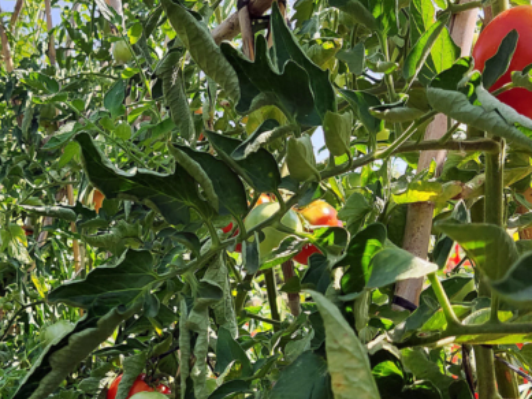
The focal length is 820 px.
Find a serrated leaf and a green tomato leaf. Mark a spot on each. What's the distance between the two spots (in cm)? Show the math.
Serrated leaf: pixel (144, 185), depth ≈ 60.7 cm
Green tomato leaf: pixel (483, 246), depth ≈ 49.9 cm
Gap across the image ≈ 21.6 cm
Depth gap = 60.7 − 49.9 = 10.8 cm
Straight-line distance = √(gap across the image² + depth gap²) = √(21.6² + 10.8²) = 24.1 cm
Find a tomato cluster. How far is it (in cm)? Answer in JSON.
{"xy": [289, 223], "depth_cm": 80.7}
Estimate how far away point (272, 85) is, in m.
0.588
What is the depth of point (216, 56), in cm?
58.7
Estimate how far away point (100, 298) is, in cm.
61.5
